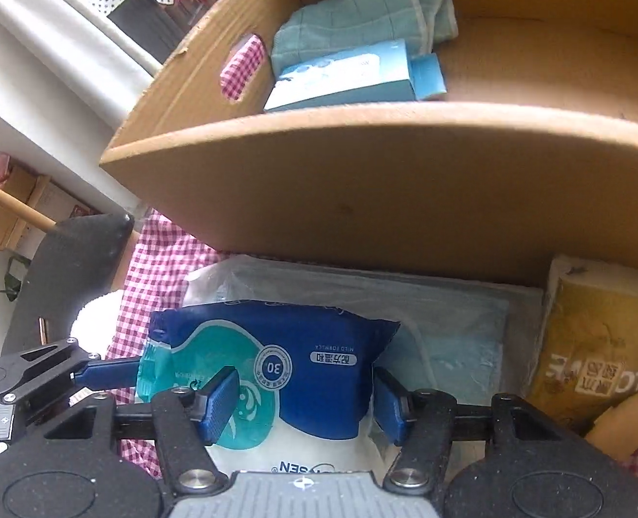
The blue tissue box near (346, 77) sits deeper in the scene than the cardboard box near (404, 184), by 12.1 centimetres.
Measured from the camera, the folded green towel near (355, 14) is 27.3 centimetres away.
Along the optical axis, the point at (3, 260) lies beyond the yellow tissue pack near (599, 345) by 97.5 centimetres.
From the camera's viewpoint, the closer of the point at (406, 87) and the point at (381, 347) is the point at (381, 347).
